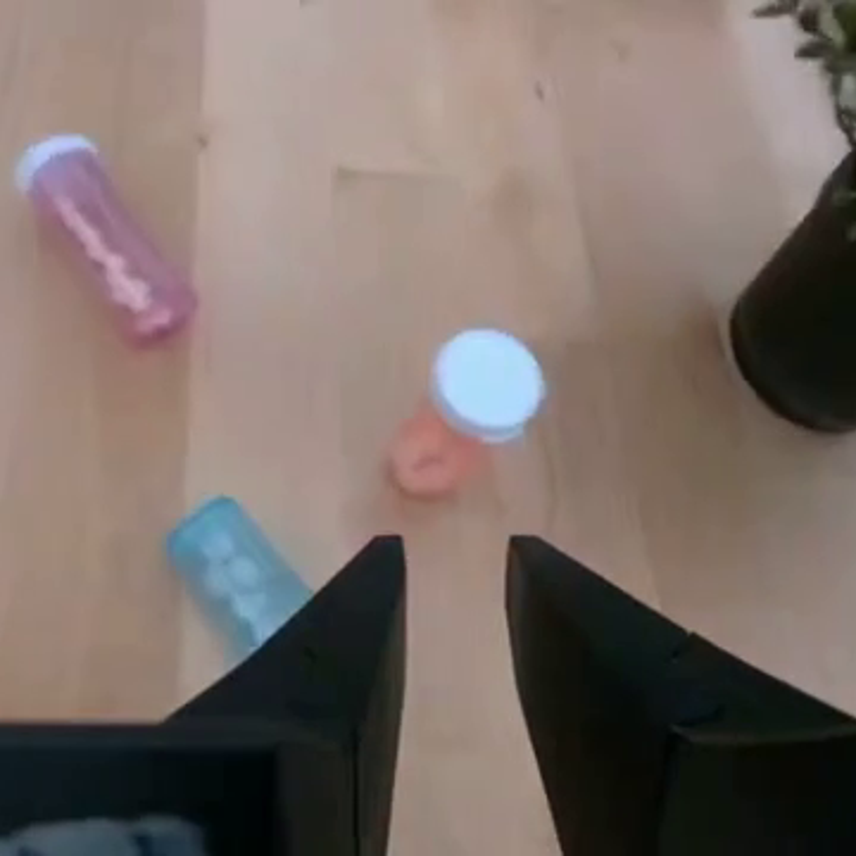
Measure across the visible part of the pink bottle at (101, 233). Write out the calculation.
Real size ~ 6.5 cm
Endpoints: (40, 143), (171, 334)
Size in pixels = sqrt((171 - 40)**2 + (334 - 143)**2) = 232 px
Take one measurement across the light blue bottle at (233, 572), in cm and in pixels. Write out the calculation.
Real size ~ 2.3 cm
Endpoints: (198, 602), (269, 543)
Size in pixels = sqrt((269 - 198)**2 + (602 - 543)**2) = 92 px
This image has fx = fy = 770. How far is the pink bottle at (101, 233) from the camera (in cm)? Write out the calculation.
Distance from the camera = focal length * real size / size in pixels = 770 * 6.5 / 232 = 21.6 cm
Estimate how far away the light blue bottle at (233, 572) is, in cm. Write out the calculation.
Distance from the camera = focal length * real size / size in pixels = 770 * 2.3 / 92 = 19.2 cm
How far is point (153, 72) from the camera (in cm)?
27.3
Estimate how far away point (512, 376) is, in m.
0.182
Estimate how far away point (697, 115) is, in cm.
32.5
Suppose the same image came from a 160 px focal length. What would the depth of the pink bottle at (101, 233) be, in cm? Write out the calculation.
Distance from the camera = focal length * real size / size in pixels = 160 * 6.5 / 232 = 4.5 cm
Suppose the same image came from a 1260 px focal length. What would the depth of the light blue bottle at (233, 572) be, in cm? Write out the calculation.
Distance from the camera = focal length * real size / size in pixels = 1260 * 2.3 / 92 = 31.5 cm
